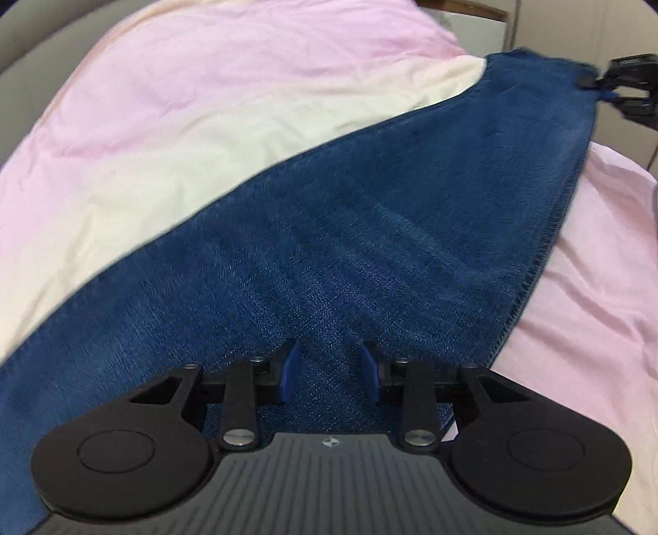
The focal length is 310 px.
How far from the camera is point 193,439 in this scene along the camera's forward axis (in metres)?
0.06

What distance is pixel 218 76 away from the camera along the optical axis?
271mm

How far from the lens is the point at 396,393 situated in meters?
0.09

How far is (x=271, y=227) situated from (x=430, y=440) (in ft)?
0.46

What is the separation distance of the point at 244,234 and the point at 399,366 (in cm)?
11.2

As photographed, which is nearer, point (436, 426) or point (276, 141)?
point (436, 426)

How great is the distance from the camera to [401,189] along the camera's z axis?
0.18 metres

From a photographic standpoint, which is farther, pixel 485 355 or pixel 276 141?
pixel 276 141

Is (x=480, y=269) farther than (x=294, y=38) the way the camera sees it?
No

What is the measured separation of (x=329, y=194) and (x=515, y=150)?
0.522 ft

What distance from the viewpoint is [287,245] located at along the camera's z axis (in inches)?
6.50

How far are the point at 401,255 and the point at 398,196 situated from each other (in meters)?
0.04

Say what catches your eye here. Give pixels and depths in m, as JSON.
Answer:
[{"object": "pink bed", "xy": [165, 82], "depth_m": 0.270}]

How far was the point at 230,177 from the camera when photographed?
0.20m

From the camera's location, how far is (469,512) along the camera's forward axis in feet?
0.12

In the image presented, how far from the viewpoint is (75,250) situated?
16.7cm

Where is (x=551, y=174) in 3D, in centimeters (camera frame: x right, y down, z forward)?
(17.4, -7.7, 18.6)

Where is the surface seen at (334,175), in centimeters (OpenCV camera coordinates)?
(0.2, -6.2, 19.1)
